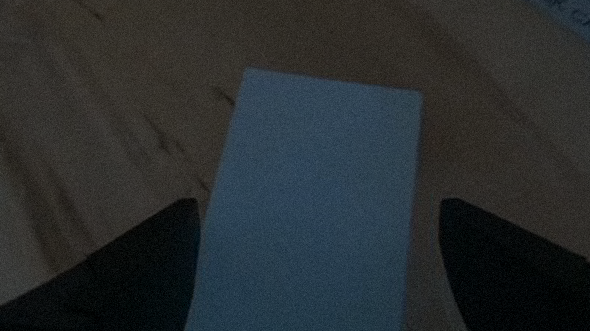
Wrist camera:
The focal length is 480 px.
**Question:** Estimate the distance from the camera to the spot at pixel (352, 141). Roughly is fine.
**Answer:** 11 centimeters.

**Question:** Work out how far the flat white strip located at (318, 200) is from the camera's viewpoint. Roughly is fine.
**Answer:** 11 centimeters.

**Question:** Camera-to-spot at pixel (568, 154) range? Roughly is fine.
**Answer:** 14 centimeters.

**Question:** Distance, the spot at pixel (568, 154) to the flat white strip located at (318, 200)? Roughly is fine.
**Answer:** 8 centimeters.

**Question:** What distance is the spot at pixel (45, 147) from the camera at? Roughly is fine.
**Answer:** 14 centimeters.

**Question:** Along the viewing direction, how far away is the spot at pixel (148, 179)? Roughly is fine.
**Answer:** 14 centimeters.

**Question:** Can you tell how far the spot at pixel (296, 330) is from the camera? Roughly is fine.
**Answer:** 10 centimeters.

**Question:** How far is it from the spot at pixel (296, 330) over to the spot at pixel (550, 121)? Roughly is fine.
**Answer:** 9 centimeters.

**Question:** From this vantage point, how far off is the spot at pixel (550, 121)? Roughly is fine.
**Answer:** 14 centimeters.

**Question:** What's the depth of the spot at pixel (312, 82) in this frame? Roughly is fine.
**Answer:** 12 centimeters.

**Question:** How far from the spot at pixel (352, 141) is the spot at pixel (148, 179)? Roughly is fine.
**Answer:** 6 centimeters.

